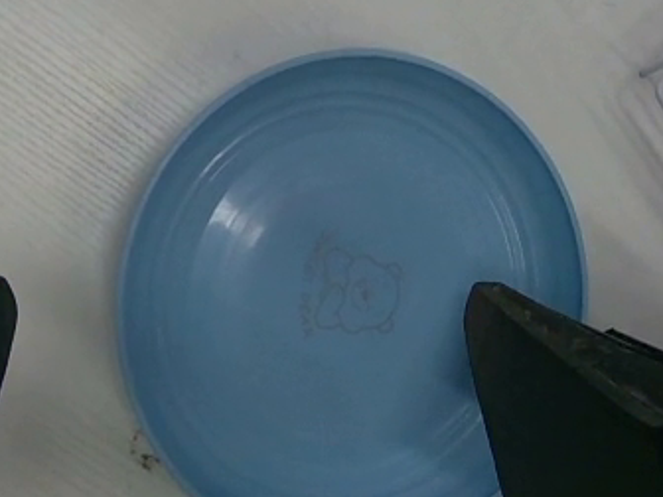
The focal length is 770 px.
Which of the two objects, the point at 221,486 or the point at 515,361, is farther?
the point at 221,486

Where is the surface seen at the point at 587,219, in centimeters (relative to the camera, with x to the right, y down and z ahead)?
(11.7, -1.4, 36.6)

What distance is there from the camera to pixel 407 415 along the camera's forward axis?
13.07 inches

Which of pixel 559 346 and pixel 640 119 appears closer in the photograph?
pixel 559 346

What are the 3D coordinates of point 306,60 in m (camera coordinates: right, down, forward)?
(-0.010, -0.073, 0.295)

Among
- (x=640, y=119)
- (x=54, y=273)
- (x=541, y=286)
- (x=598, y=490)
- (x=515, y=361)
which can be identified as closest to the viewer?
(x=598, y=490)

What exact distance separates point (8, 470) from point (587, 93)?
0.969 feet

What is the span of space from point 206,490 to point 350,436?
6.5cm

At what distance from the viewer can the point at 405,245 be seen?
0.329 m

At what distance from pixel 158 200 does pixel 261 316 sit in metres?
0.063

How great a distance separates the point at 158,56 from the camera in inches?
11.54

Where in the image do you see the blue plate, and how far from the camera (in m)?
(352, 302), 0.322 m

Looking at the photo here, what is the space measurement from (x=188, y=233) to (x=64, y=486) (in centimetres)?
10.5

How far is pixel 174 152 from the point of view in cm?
27.8

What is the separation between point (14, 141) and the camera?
275mm

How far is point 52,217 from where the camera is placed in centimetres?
28.1

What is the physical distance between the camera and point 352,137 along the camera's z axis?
0.316 metres

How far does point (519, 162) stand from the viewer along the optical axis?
333 millimetres
